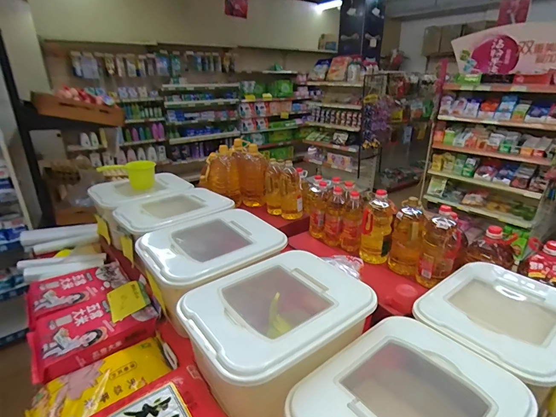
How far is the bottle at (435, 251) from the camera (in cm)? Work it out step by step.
Endpoints: (448, 206), (429, 288)
Physical span ≈ 29.5 cm
Apparent span = sqrt((448 - 429)^2 + (288 - 206)^2) = 84 px
Focal length ≈ 330 px
Depth = focal length * physical span / apparent span = 330 * 29.5 / 84 = 115.9 cm
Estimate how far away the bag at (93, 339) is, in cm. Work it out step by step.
Endpoints: (31, 368), (159, 314)
Physical span ≈ 47.3 cm
Apparent span = sqrt((159 - 31)^2 + (368 - 314)^2) = 139 px
Depth = focal length * physical span / apparent span = 330 * 47.3 / 139 = 112.3 cm
